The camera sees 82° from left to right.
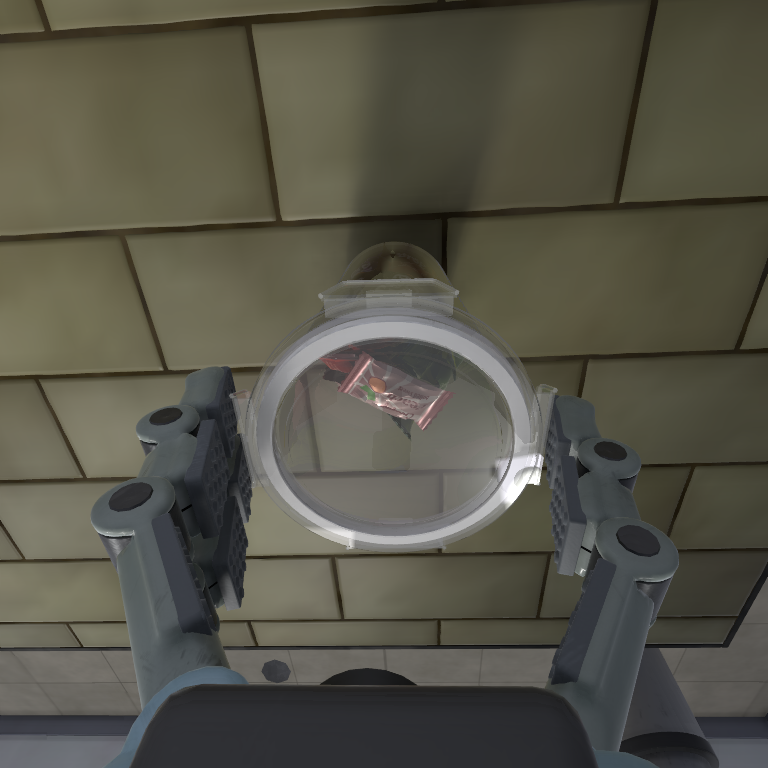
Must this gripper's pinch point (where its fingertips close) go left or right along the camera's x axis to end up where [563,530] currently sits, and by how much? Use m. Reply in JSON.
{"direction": "right", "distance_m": 0.038}

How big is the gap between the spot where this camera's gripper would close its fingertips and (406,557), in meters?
0.300

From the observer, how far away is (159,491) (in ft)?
0.285

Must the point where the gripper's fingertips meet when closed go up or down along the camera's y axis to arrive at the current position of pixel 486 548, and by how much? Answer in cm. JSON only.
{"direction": "down", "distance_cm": 13.6}

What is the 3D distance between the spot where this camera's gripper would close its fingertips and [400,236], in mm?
161

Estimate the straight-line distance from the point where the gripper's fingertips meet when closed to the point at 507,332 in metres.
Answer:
0.178

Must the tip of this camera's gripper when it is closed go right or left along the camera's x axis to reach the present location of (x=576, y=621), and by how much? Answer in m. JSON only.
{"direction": "right", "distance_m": 0.030}

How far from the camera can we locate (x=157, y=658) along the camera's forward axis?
0.062 meters

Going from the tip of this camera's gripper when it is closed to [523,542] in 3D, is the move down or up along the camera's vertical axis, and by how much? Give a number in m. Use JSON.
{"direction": "down", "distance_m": 0.129}

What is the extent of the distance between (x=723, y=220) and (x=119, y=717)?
290.9cm

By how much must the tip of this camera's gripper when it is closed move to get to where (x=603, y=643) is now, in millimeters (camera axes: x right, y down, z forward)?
(33, 28, -74)

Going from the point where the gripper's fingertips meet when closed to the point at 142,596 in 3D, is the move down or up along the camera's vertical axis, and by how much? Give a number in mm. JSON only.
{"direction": "down", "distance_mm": 20}

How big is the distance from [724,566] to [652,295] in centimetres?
29.1

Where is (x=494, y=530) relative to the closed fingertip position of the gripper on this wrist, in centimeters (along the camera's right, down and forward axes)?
(9.5, 11.6, 24.1)

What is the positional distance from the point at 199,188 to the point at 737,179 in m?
0.309

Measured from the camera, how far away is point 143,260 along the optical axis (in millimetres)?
278

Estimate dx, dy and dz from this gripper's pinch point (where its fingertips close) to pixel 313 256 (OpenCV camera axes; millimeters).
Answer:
(-47, -94, 129)

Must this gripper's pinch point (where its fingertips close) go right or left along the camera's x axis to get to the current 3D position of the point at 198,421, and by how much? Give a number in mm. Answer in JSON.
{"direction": "left", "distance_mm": 51}

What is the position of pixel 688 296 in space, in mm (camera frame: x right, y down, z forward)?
(196, -56, 280)

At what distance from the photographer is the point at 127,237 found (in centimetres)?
27.1
